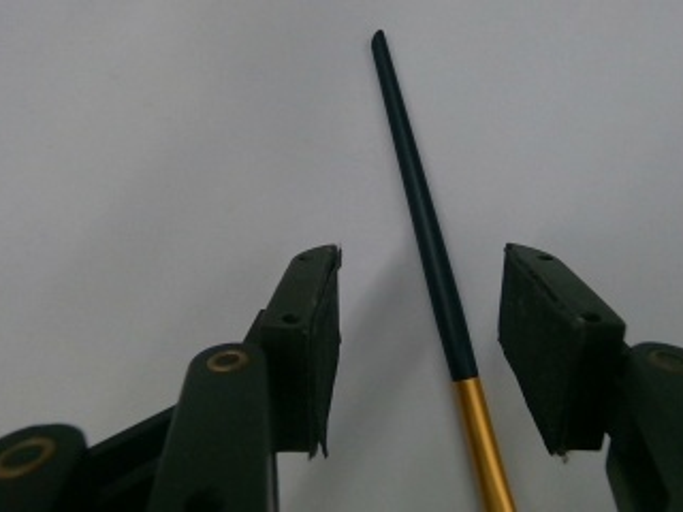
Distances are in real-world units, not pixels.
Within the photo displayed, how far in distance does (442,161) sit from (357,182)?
0.03 metres

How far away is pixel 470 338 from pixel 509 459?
3.4 centimetres

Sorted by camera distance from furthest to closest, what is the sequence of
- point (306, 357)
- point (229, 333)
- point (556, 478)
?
point (229, 333) → point (556, 478) → point (306, 357)

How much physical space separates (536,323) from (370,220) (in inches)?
2.73

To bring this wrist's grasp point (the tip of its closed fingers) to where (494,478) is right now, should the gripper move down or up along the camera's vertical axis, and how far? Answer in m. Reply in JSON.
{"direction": "down", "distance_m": 0.051}

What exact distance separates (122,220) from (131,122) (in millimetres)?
34

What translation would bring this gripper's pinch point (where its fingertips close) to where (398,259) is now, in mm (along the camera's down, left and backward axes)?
(-7, 1, -25)

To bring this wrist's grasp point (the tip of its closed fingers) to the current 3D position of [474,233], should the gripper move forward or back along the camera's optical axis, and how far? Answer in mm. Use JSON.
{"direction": "forward", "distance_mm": 22}

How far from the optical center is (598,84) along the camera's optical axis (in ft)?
0.44

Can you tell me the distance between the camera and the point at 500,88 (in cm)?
13.9

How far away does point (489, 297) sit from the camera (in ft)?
0.43

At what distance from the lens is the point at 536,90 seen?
0.14 m

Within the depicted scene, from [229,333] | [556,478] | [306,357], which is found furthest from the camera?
[229,333]

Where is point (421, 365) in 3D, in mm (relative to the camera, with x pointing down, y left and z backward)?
(31, -23, -131)

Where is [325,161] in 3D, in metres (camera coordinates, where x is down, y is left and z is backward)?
(-0.030, 0.005, -0.146)

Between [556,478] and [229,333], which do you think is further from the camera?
[229,333]

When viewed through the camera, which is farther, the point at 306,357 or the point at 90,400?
the point at 90,400

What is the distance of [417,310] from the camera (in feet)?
0.44

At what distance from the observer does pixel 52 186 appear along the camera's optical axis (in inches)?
6.40

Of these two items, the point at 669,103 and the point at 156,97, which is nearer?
the point at 669,103

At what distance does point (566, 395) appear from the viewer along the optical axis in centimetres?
7.1

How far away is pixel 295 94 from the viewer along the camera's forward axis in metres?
0.15

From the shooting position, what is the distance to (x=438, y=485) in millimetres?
126

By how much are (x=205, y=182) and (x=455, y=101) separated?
83 millimetres

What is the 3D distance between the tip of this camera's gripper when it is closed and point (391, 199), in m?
0.04

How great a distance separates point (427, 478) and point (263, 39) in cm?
14.6

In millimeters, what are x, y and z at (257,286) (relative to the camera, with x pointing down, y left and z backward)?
(9, 25, -144)
